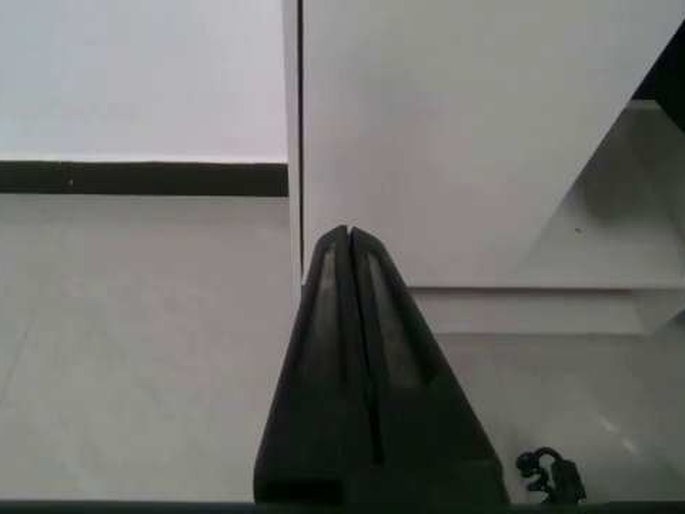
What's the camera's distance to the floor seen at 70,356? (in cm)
roughly 52.3 cm
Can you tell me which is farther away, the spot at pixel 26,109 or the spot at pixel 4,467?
the spot at pixel 26,109
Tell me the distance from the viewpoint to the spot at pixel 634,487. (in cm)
roughly 50.3 cm
